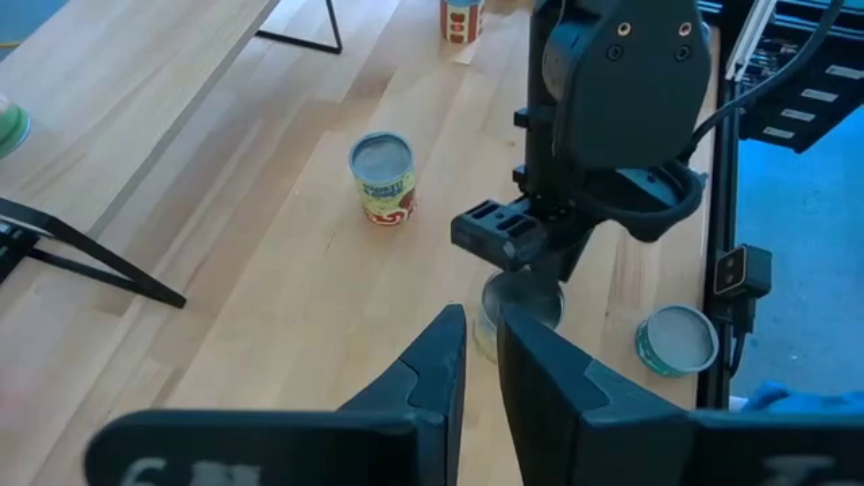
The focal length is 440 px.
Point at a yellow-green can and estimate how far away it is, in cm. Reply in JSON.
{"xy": [382, 155], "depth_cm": 44.1}
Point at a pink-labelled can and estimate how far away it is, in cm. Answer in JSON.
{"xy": [469, 31], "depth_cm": 61.3}
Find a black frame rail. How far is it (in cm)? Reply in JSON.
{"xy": [31, 224], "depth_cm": 29.8}
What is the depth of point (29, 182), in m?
0.345
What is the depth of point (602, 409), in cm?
5.8
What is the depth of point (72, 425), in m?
0.401
